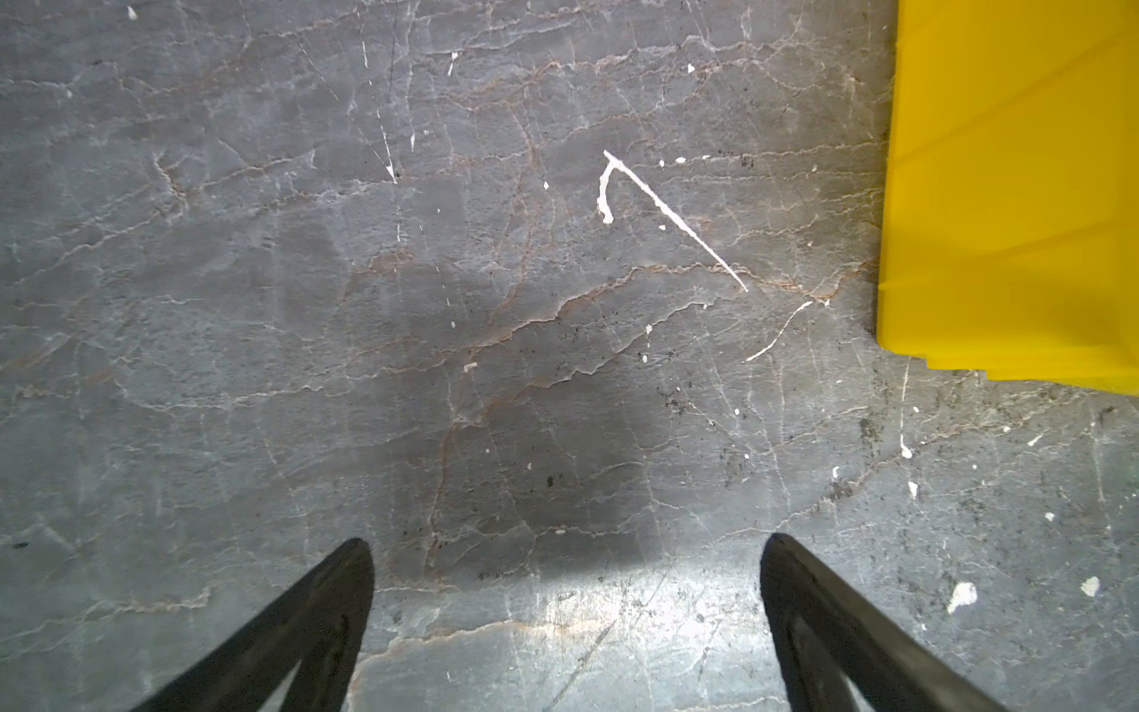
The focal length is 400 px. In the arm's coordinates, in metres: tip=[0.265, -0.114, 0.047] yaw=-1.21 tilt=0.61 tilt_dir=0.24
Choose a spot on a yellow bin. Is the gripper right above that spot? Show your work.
Yellow bin: pixel (1010, 223)
Spot straight below the gripper: (554, 525)
Offset right in the picture: about 0.120 m
Offset up in the picture: about 0.082 m
Picture right, in the arm's axes = (cos(yaw), sin(yaw)) = (cos(-1.21), sin(-1.21)) = (0.353, -0.936)
Picture up, in the arm's axes = (-sin(yaw), cos(yaw)) = (0.936, 0.353)
Move = offset right * picture right + offset up * picture up = 0.120 * (0.353, -0.936) + 0.082 * (0.936, 0.353) = (0.119, -0.083) m
Goal = tip + move = (0.265, -0.114) + (0.119, -0.083) = (0.384, -0.197) m
Length of the move = sqrt(0.119^2 + (-0.083)^2) = 0.145 m
Lined up (within 0.02 m)? 0.145 >= 0.02, so no
